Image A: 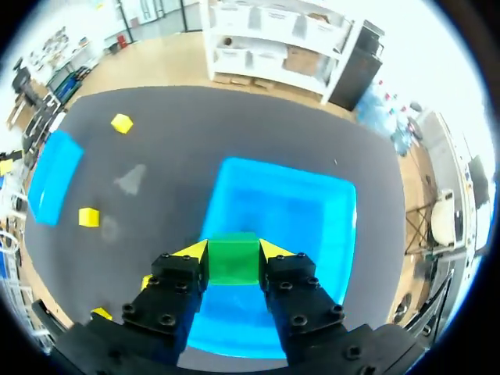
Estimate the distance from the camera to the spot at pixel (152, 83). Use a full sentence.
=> Along the camera's viewing axis, the spot at pixel (152, 83) is 139.5 cm out.
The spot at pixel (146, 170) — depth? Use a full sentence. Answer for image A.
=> Relative to the camera, the spot at pixel (146, 170) sits at a depth of 25.5 cm.
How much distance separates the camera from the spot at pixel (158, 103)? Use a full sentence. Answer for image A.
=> Measured from the camera, the spot at pixel (158, 103) is 31.7 cm away.
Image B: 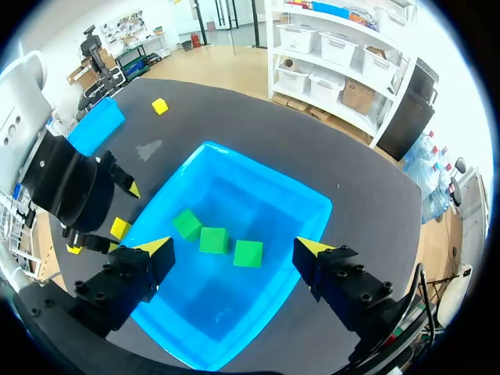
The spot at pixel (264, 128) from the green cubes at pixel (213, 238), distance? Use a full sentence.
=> The segment joining the spot at pixel (264, 128) and the green cubes at pixel (213, 238) has a length of 22.4 cm.
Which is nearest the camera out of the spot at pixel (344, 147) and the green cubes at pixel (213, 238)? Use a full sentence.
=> Between the spot at pixel (344, 147) and the green cubes at pixel (213, 238), the one more in the foreground is the green cubes at pixel (213, 238).
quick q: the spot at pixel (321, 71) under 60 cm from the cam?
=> No
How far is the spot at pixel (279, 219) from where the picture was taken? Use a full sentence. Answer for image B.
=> The distance from the camera to the spot at pixel (279, 219) comes out to 21.2 cm.
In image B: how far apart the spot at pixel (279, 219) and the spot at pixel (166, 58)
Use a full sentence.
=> The estimated distance from the spot at pixel (166, 58) to the spot at pixel (279, 219) is 448.8 cm.
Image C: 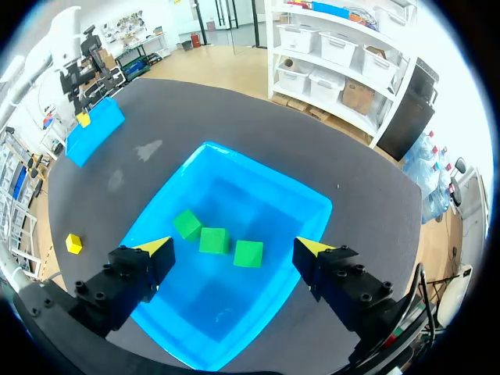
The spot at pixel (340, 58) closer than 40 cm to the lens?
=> No
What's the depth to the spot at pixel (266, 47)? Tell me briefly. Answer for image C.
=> The spot at pixel (266, 47) sits 230.8 cm from the camera.
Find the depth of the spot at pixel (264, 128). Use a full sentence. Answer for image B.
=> The spot at pixel (264, 128) has a depth from the camera of 30.5 cm.
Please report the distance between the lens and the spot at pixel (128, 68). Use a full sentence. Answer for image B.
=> The z-distance from the camera to the spot at pixel (128, 68) is 232.6 cm.
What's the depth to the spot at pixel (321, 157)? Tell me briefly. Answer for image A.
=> The spot at pixel (321, 157) sits 26.6 cm from the camera.
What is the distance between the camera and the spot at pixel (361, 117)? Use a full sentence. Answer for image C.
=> From the look of it, the spot at pixel (361, 117) is 106.0 cm from the camera.
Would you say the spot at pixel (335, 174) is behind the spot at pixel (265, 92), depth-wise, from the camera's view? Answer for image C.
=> No
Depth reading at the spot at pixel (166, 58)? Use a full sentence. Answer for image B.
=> Measured from the camera, the spot at pixel (166, 58) is 288.2 cm away.
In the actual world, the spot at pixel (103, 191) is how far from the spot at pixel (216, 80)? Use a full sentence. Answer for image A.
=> A string stretched from the spot at pixel (103, 191) to the spot at pixel (216, 80) would measure 146.7 cm.
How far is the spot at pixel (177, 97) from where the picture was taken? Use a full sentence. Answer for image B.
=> The spot at pixel (177, 97) is at a depth of 41.2 cm.
